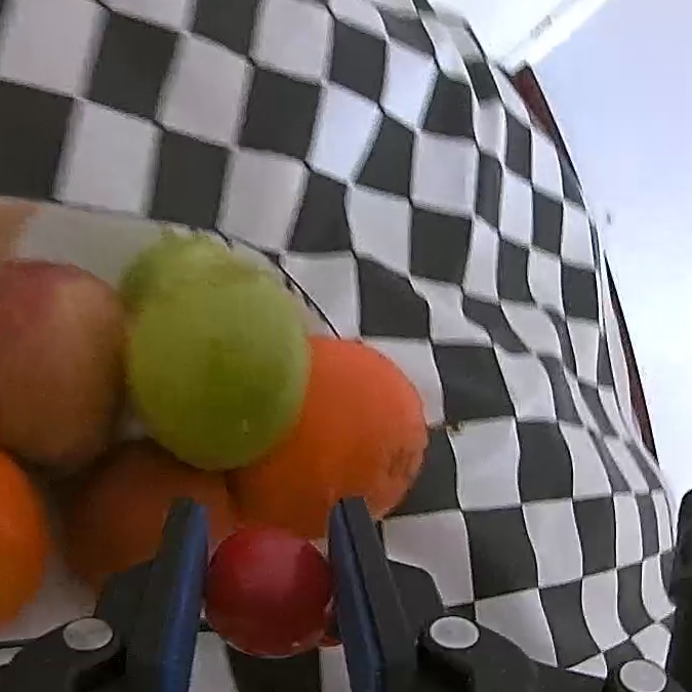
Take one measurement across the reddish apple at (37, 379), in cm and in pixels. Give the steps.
Actual span: about 5.9 cm
Opposite edges: (27, 463), (51, 263)
Span in pixels = sqrt((51 - 27)^2 + (463 - 263)^2) = 201 px
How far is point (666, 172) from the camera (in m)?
1.613
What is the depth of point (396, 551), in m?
0.263
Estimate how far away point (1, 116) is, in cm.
21.7
